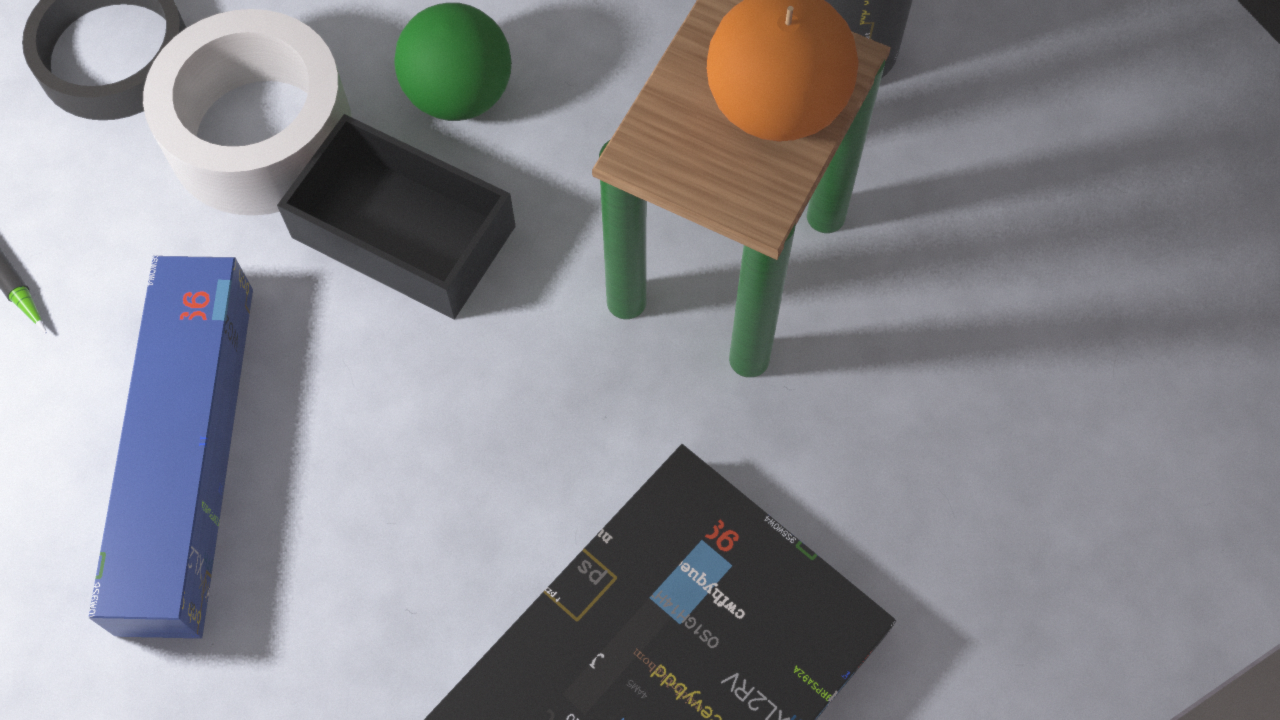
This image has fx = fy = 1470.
the box at 173,450 to the spot at 469,296 dist: 180 millimetres
distance from camera to the spot at 953,565: 758 millimetres
distance the spot at 1172,443 to the ball at 453,61: 441 millimetres
depth at the spot at 1129,354: 806 millimetres
camera range to the box at 173,450: 741 millimetres
depth of the ball at 453,61: 812 millimetres
the spot at 1172,443 depth (from camera): 785 millimetres
the spot at 265,150 depth (from camera): 804 millimetres
